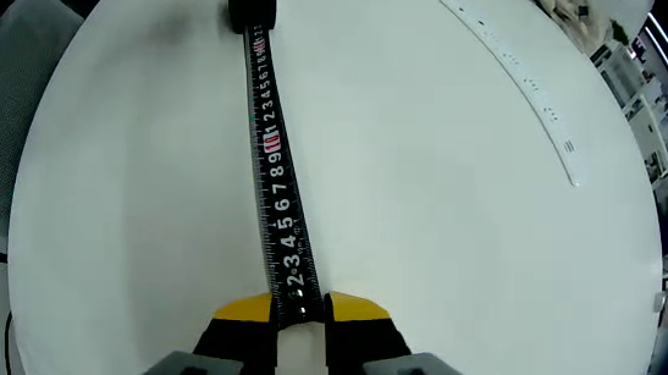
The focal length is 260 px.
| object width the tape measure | 2.2 centimetres |
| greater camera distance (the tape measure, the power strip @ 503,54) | the power strip |
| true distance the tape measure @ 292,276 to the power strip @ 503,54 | 34.2 centimetres |
